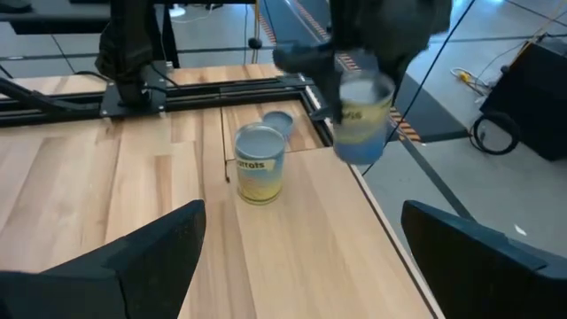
Operator: Can you estimate how long the yellow-and-blue-labelled tin at column 363, row 117 is?
Robot: Approx. 11.8 cm
Operator: How wide is the yellow-and-blue-labelled tin at column 363, row 117, so I know how far to open the claw?
Robot: Approx. 5.9 cm
